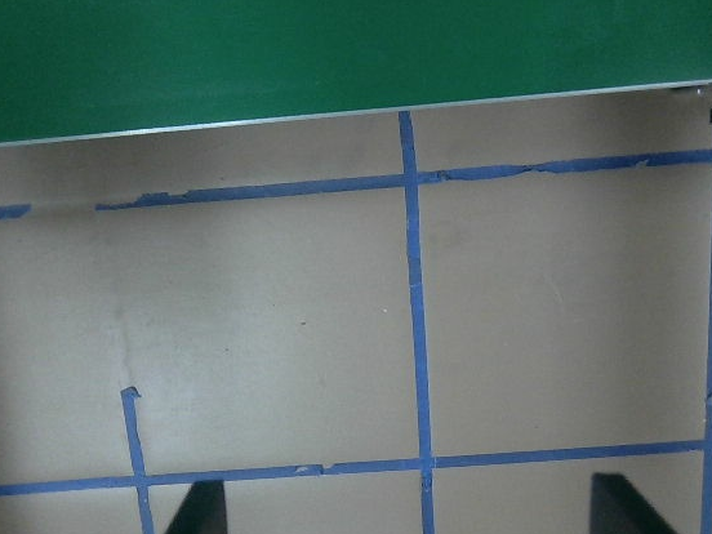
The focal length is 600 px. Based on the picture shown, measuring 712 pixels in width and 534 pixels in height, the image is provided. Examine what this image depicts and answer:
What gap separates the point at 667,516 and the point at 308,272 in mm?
370

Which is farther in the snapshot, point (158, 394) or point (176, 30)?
point (158, 394)

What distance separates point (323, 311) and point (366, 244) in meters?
0.065

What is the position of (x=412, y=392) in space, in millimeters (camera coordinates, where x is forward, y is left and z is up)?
(492, -46, -104)

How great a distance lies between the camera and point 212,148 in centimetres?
46.3

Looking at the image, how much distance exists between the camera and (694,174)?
45.7 cm

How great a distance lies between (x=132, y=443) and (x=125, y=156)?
0.782 feet

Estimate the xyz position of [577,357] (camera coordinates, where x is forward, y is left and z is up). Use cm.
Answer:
(48.3, -18.0, -7.4)

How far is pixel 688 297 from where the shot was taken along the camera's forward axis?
1.552 ft

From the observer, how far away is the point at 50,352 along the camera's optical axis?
493mm

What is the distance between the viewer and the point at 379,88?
0.384m

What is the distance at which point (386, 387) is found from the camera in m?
0.491

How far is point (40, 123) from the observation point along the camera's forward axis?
0.393m

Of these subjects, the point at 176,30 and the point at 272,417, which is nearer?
the point at 176,30

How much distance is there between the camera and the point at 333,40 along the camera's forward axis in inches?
14.99

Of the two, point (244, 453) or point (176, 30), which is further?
point (244, 453)

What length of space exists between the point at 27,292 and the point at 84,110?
0.586 ft

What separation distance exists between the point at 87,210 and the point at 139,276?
2.57 inches

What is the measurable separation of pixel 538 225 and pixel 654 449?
0.216 meters

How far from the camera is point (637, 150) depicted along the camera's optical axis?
1.493ft

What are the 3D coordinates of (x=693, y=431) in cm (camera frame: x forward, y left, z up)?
(49.1, -28.1, -13.7)
